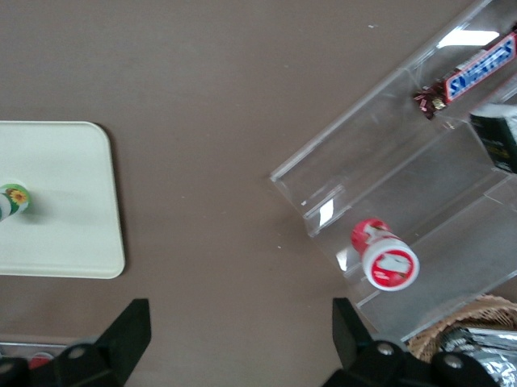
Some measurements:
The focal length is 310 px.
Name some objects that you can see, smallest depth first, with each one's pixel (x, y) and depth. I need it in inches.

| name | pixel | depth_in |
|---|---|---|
| red white bottle | [388, 262] | 12.7 |
| chocolate bar | [431, 99] | 15.7 |
| silver foil package | [496, 350] | 17.7 |
| clear acrylic tray | [434, 181] | 18.4 |
| woven basket | [487, 311] | 19.1 |
| green white bottle | [14, 199] | 19.1 |
| white tray | [70, 227] | 20.6 |

